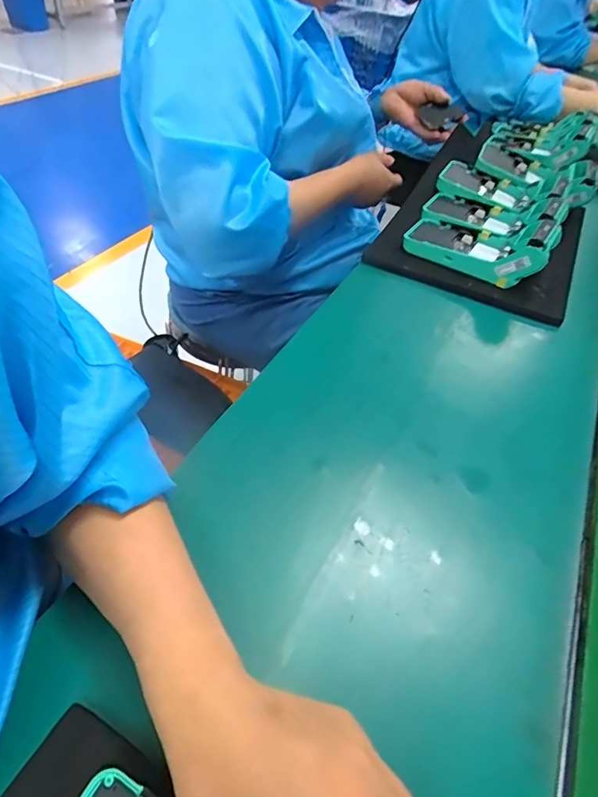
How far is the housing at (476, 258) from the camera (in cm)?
59.7
